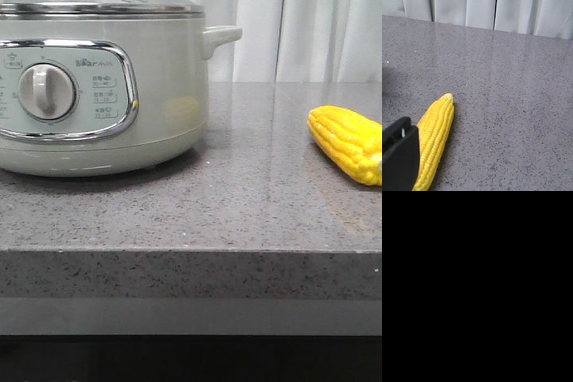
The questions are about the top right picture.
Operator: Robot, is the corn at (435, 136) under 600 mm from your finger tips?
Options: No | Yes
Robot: Yes
